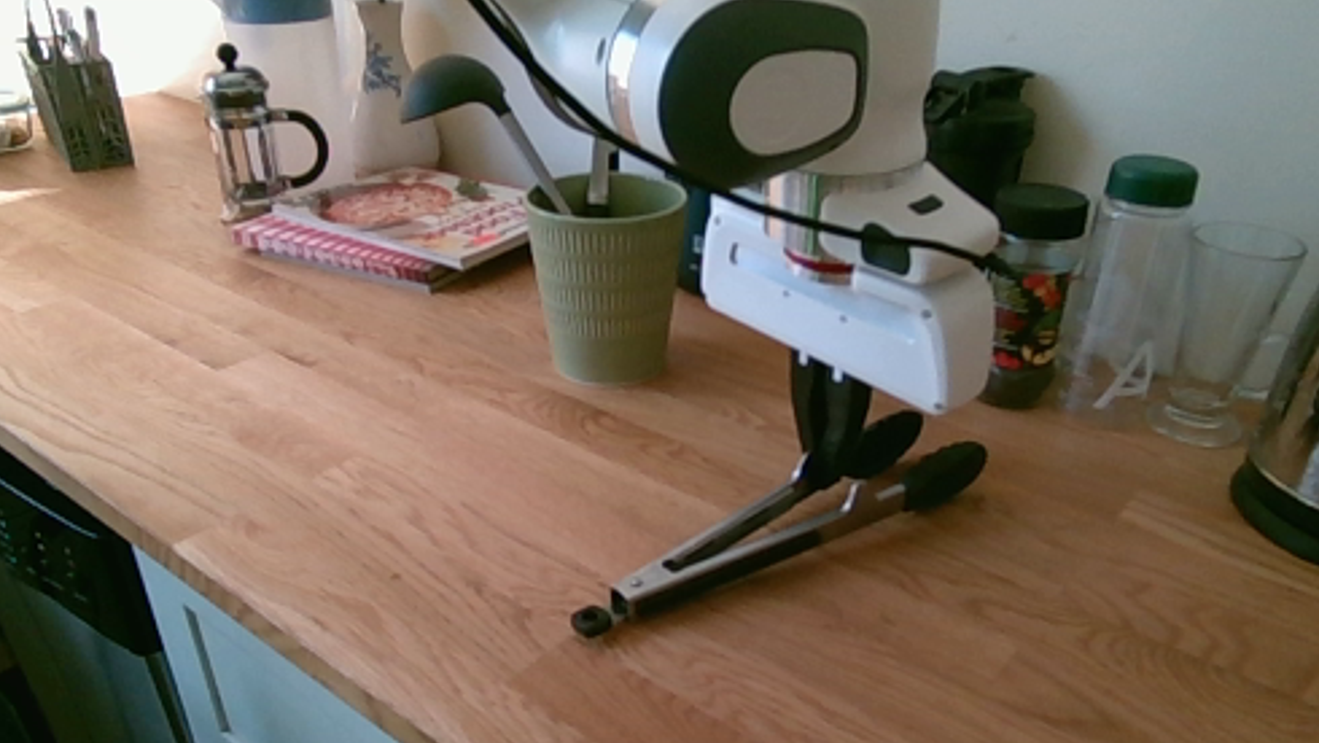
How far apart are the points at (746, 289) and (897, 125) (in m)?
0.15
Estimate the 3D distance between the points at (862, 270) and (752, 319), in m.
0.11
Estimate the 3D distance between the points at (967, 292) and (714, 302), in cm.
18.7
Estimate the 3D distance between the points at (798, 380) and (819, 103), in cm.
21.2
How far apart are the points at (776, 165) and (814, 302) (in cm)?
13.5
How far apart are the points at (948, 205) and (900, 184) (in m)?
0.03
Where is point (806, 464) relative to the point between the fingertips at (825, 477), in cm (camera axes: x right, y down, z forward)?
-1.3, -0.9, -0.6
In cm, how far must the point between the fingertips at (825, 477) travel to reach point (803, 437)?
3.4
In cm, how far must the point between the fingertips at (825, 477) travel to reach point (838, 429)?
5.4
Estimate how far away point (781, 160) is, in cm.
48.9
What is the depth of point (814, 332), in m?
0.62
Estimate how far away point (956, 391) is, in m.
0.56
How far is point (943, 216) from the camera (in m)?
0.55
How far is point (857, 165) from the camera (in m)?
0.54
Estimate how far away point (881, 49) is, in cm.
50.7
